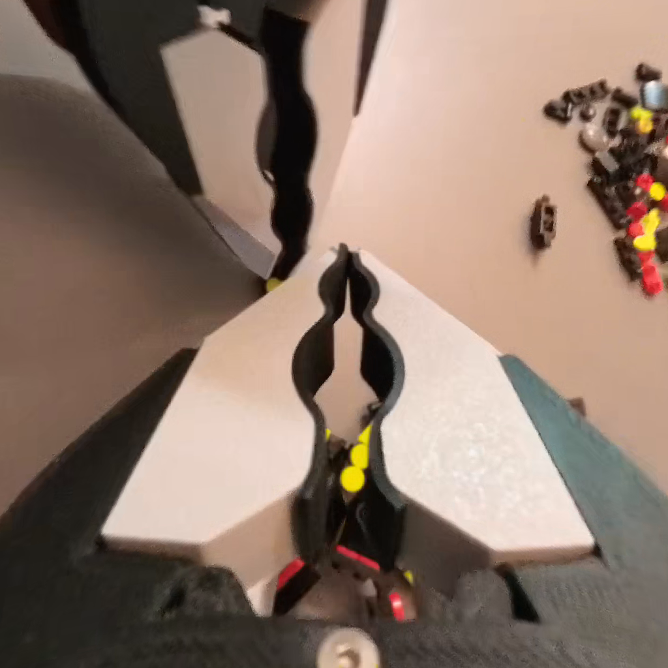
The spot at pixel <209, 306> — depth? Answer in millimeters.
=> Its depth is about 200 mm.
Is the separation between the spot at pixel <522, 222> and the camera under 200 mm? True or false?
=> False.
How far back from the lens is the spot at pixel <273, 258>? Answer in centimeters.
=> About 18.1 cm from the camera.
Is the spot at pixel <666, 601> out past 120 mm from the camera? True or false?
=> False.
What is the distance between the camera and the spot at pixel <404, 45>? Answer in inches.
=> 9.6 in or so.
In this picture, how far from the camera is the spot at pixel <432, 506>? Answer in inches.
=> 2.7 in or so.
